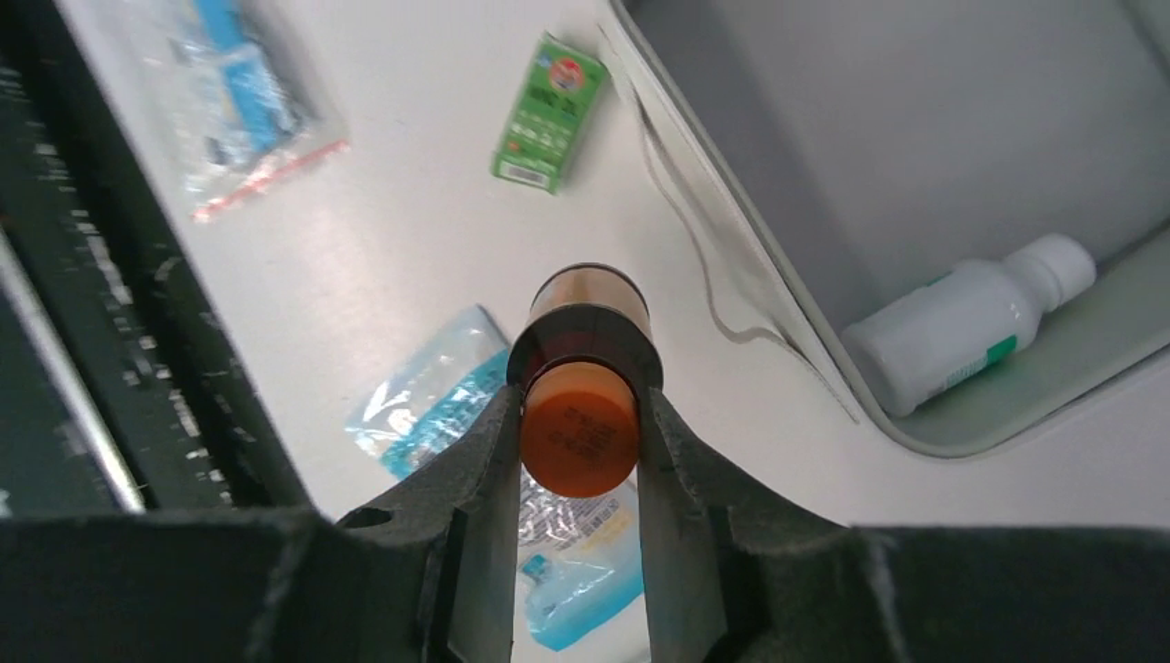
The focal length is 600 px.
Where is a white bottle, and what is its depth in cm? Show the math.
Pixel: (965, 321)
Endpoints: (950, 271), (1000, 360)
Span in the image = sqrt((1000 - 950)**2 + (360 - 271)**2) = 102 px
Actual span ~ 4.3 cm
Distance = focal length * actual span / span in the image = 600 * 4.3 / 102 = 25.3 cm
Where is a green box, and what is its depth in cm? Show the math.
Pixel: (566, 75)
Endpoints: (519, 181), (577, 51)
Span in the image = sqrt((577 - 519)**2 + (181 - 51)**2) = 142 px
Actual span ~ 6.5 cm
Distance = focal length * actual span / span in the image = 600 * 6.5 / 142 = 27.5 cm
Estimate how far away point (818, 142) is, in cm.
28.6
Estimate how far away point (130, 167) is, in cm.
31.6
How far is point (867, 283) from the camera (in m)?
0.293
